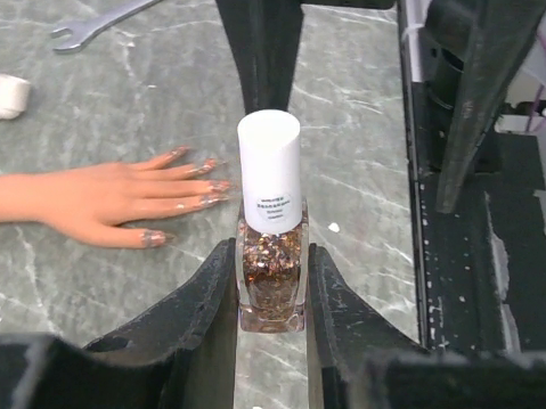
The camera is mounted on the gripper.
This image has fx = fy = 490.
Which direction, left or right, would you tug the silver spanner to get it farther from the middle of the image?
Left
Printing this photo line by line beginning at the top, would the silver spanner start printing earlier than the white cap at x=268, y=129?
Yes
In a horizontally flipped copy of this photo, which side of the white cap at x=268, y=129 would the silver spanner be on: left or right?
Right
